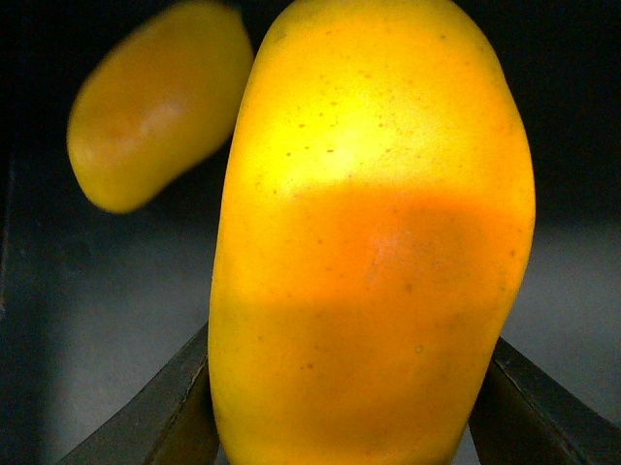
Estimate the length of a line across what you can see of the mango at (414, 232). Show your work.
Physical size ≈ 5.5 cm
Edge pixels: (218, 232), (532, 232)
Size in pixels = 532 - 218 = 314 px
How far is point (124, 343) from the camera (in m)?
0.196
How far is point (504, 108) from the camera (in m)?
0.064
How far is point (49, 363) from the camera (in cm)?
19.9
